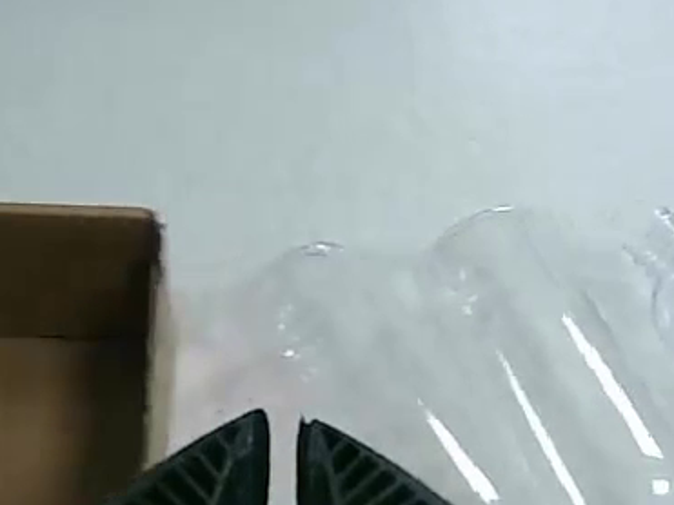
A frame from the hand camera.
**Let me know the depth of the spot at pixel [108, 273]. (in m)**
0.215 m.

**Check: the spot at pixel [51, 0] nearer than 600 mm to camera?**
Yes.

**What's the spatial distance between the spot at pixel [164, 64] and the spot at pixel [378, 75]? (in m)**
0.086 m.

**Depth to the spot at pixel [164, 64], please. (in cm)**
33.3 cm.

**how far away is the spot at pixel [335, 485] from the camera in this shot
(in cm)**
11.6 cm.

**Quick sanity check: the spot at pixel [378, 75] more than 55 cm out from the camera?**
No.

